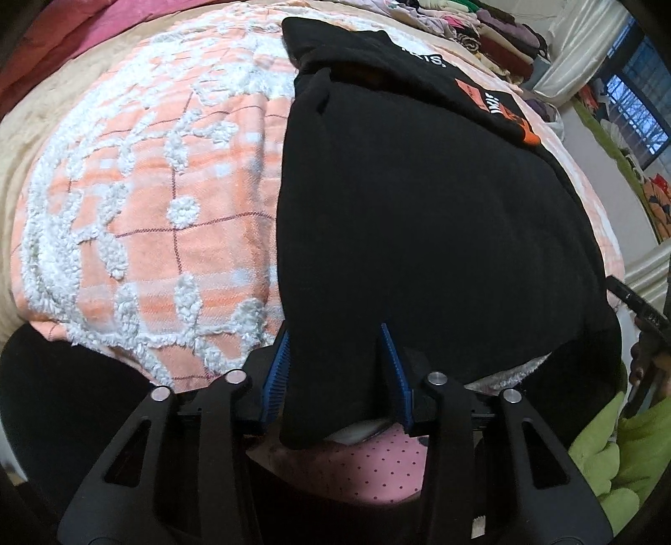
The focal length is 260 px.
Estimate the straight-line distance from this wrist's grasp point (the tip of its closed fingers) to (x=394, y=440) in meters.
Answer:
0.308

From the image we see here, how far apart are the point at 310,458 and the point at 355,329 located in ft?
0.962

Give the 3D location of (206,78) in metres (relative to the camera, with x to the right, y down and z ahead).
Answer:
(-0.100, -0.148, 0.143)

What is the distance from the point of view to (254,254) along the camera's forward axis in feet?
0.371

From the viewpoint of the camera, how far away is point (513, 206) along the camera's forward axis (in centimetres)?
16.9

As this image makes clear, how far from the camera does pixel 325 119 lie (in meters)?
0.134

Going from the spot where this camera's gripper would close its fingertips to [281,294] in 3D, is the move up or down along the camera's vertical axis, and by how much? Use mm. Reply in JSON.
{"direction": "up", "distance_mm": 23}

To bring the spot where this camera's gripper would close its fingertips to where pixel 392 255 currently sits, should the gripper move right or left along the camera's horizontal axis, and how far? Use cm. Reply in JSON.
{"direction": "right", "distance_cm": 2.8}

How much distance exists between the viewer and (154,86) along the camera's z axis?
13.6cm

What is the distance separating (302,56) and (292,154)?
147 mm

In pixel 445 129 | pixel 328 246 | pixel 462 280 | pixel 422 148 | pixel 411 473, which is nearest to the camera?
pixel 328 246

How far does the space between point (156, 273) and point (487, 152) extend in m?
0.261

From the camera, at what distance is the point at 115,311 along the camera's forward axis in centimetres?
9.0

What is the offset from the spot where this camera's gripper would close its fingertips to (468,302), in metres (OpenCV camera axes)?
(0.077, -0.014, 0.004)

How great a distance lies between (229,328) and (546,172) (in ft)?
1.262

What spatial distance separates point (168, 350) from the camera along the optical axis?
0.101 meters

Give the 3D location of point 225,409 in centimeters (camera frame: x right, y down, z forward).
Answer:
(-3.1, 4.0, 6.0)

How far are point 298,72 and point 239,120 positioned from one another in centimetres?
9.2

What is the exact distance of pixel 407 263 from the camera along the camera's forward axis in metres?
0.127

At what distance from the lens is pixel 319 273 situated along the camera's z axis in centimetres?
10.8

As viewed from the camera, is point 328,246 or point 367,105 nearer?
point 328,246

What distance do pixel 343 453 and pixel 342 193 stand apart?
34.2cm

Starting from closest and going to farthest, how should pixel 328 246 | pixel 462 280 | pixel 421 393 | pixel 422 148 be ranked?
1. pixel 421 393
2. pixel 328 246
3. pixel 462 280
4. pixel 422 148

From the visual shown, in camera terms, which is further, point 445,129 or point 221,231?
point 445,129

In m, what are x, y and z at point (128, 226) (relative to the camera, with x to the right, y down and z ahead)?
(-0.104, -0.021, 0.099)

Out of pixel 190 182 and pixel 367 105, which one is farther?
pixel 367 105

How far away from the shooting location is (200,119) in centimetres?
12.3
